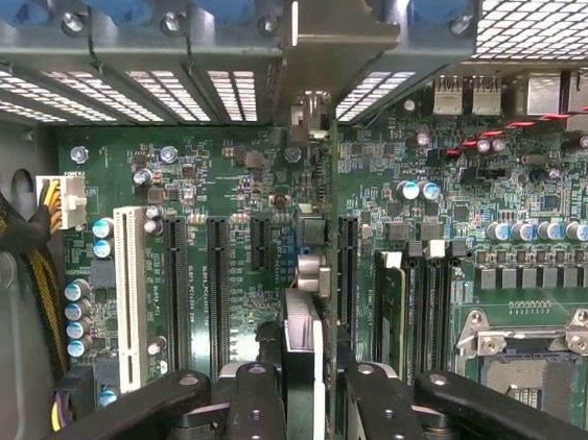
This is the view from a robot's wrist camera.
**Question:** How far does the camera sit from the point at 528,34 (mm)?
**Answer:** approx. 136 mm

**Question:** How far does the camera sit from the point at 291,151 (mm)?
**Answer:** approx. 195 mm

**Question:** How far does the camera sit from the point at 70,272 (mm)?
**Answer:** approx. 192 mm

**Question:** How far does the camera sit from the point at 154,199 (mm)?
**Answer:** approx. 192 mm

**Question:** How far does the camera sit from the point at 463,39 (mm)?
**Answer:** approx. 90 mm

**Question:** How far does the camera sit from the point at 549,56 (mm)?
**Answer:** approx. 160 mm

